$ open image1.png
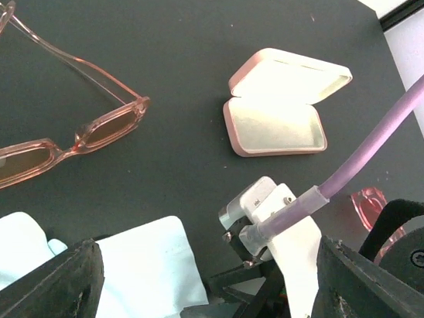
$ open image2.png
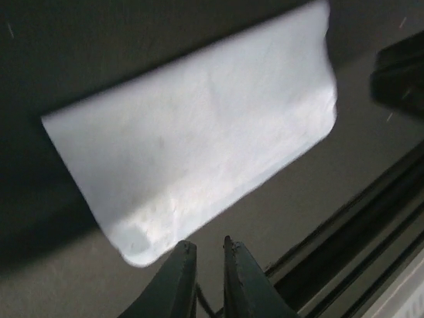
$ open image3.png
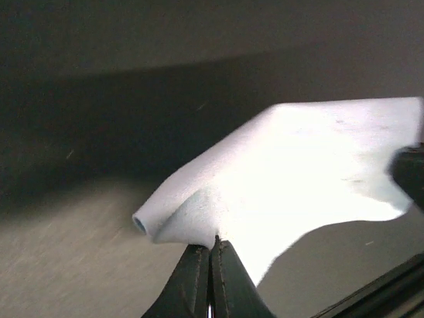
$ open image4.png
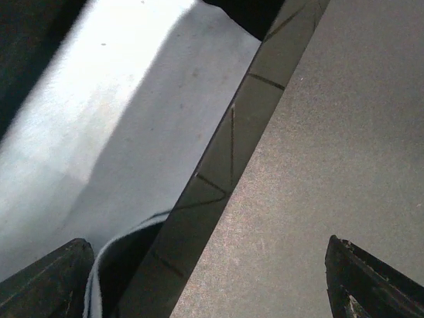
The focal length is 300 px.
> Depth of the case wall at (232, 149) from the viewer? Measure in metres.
0.084
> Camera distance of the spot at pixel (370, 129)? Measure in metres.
0.154
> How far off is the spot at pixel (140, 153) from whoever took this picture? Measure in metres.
0.105
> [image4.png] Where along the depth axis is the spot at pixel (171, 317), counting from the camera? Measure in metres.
0.118
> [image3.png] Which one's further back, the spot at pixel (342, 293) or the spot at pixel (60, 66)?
spot at pixel (342, 293)
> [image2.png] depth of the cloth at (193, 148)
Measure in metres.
0.131
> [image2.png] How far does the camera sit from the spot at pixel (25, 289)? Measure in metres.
0.107
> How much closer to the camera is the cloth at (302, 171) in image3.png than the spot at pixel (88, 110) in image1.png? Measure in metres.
0.149
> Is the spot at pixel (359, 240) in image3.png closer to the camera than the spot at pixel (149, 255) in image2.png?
No.
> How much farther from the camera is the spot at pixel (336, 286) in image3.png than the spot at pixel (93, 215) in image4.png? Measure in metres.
0.120
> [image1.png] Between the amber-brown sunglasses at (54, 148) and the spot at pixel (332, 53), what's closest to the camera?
amber-brown sunglasses at (54, 148)
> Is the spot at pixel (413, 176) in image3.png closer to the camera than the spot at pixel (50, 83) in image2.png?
No.
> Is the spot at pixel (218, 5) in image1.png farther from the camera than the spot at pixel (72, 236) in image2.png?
Yes.
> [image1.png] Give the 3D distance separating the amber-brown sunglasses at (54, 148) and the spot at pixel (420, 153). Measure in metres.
0.690
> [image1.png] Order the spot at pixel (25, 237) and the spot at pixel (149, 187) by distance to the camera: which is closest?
spot at pixel (25, 237)
